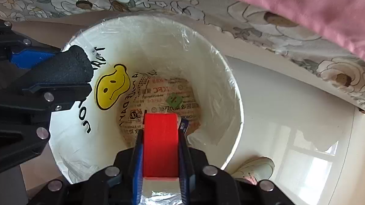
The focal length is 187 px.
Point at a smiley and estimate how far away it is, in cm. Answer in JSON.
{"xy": [112, 87], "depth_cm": 36.5}
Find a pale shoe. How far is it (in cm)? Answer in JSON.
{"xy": [256, 166], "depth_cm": 39.7}
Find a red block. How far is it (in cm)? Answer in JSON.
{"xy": [161, 144], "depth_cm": 10.2}
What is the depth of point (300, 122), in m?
0.427
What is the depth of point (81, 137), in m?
0.280
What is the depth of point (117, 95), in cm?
39.4
